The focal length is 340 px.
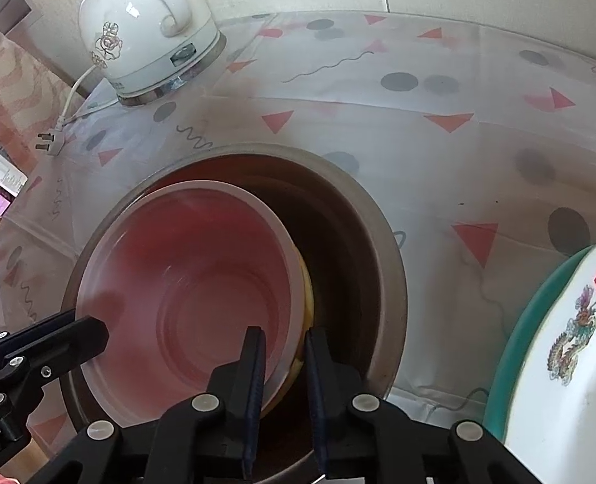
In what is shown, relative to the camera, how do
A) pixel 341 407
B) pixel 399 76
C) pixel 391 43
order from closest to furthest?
pixel 341 407 → pixel 399 76 → pixel 391 43

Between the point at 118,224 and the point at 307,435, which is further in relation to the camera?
the point at 118,224

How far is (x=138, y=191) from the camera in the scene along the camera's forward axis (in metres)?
0.184

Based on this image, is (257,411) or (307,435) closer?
(257,411)

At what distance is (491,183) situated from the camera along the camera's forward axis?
0.184 meters

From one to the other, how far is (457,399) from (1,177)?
1118mm

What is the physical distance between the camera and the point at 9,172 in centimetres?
70.2

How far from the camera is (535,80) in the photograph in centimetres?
21.7

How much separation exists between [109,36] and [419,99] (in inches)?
11.95

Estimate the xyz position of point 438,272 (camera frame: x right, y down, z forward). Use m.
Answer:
(0.074, 0.016, 0.168)

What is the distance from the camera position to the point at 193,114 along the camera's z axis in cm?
29.7

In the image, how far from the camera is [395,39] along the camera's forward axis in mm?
283

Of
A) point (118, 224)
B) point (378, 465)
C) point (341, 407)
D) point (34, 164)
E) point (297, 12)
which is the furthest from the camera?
point (34, 164)

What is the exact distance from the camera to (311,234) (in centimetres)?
15.5

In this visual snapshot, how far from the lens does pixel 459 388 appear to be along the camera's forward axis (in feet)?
0.450

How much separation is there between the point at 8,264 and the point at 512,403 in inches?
17.64

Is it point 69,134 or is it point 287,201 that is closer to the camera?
point 287,201

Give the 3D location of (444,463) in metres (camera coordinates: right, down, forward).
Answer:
(0.035, 0.052, 0.064)

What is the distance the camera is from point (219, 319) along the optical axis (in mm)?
181

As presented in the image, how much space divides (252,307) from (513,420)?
0.441 feet

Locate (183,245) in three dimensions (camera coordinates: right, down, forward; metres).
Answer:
(-0.061, 0.002, 0.177)

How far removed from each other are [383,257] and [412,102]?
0.536 ft

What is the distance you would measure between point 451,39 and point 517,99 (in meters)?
0.103
